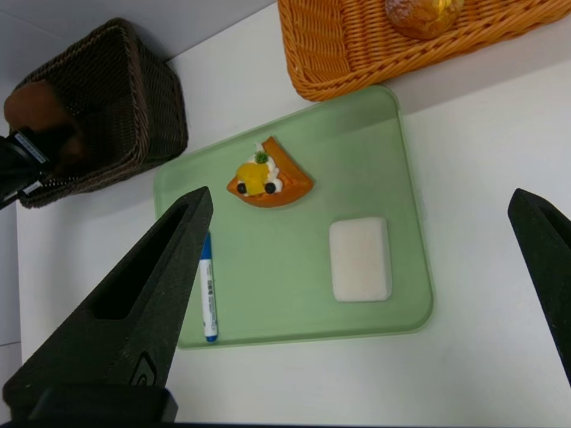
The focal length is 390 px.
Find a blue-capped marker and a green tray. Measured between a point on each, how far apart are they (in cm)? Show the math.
Blue-capped marker: pixel (214, 325), depth ≈ 50.9 cm
Green tray: pixel (277, 305), depth ≈ 47.6 cm
Difference in the image plane ≈ 9.4 cm
Depth difference = 50.9 − 47.6 = 3.3 cm
Total distance = √(difference in the image plane² + depth difference²) = √(9.4² + 3.3²) = 10.0 cm
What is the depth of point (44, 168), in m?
0.480
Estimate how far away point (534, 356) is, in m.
0.347
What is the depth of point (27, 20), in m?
0.489
